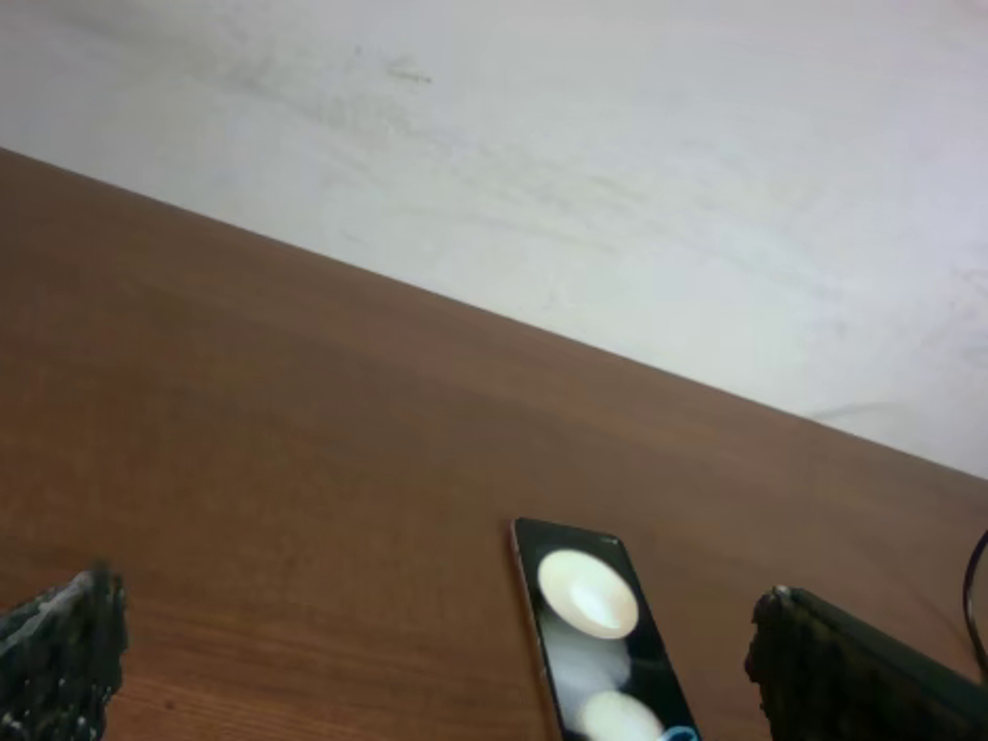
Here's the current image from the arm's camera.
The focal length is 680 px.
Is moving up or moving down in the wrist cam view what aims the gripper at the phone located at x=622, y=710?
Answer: Down.
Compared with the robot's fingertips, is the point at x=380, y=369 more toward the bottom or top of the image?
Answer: Top.
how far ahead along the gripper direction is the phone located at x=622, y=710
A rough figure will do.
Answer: 5 inches.
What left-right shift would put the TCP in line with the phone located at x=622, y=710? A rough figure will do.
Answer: Right by 3 inches.
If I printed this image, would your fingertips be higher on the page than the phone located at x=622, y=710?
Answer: Yes.
